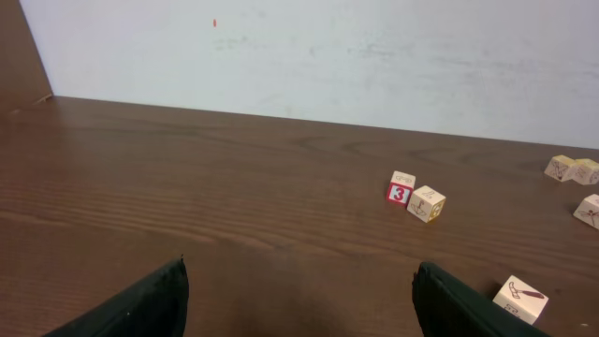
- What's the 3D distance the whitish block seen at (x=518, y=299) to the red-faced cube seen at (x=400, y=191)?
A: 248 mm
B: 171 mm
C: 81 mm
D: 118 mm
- B: 171 mm
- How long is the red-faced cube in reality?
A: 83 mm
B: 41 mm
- B: 41 mm
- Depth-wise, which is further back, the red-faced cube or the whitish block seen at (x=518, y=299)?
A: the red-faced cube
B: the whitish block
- A: the red-faced cube
